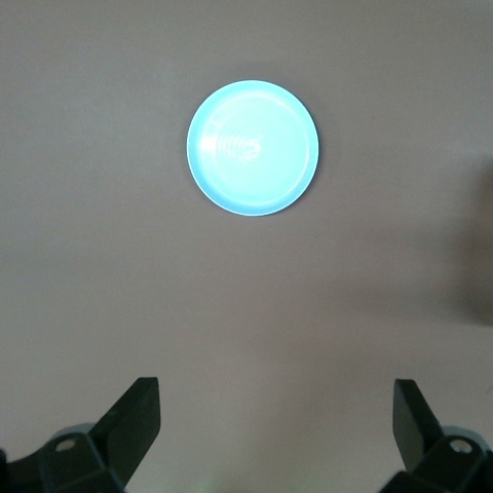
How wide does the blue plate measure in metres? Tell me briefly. Best guess: 0.184 meters.
